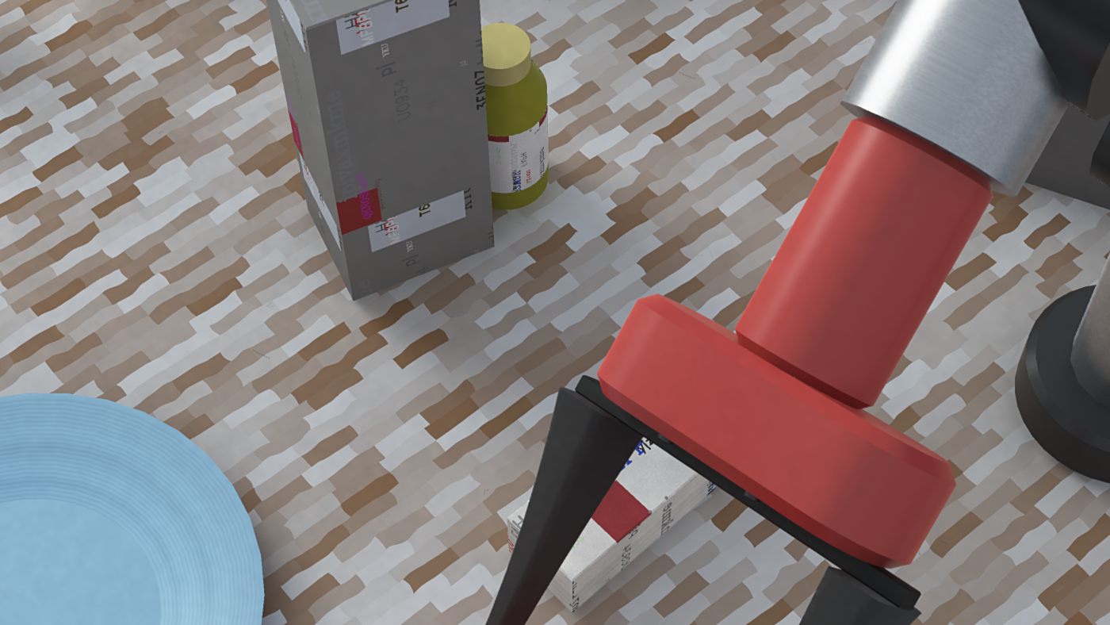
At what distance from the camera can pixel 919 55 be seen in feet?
1.69

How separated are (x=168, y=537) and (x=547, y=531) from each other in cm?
35.4

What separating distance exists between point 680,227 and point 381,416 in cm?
19.0

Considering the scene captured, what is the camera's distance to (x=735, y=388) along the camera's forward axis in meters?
0.53

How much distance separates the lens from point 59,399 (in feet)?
2.96

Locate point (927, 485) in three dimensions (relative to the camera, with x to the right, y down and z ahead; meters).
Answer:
(0.101, 0.047, 0.506)

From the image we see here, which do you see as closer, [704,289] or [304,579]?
[304,579]

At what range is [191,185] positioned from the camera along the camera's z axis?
100.0cm

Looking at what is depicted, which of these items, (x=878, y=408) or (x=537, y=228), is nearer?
(x=878, y=408)

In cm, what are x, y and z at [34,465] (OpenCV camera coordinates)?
(-24.9, 7.4, 89.5)

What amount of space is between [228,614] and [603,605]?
17.1cm

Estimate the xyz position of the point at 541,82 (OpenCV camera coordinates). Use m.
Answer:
(-0.007, -0.115, 0.936)

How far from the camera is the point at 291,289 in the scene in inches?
37.87

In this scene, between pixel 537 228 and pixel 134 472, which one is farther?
pixel 537 228

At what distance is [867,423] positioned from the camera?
1.658 ft

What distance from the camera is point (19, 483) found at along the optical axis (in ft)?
2.93

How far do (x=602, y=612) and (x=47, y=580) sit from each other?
258 millimetres

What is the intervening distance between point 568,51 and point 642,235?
0.437 ft

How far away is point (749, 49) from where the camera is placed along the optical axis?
1.05 metres

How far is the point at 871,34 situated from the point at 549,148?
0.20 m

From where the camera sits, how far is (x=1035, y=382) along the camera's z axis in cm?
89.0
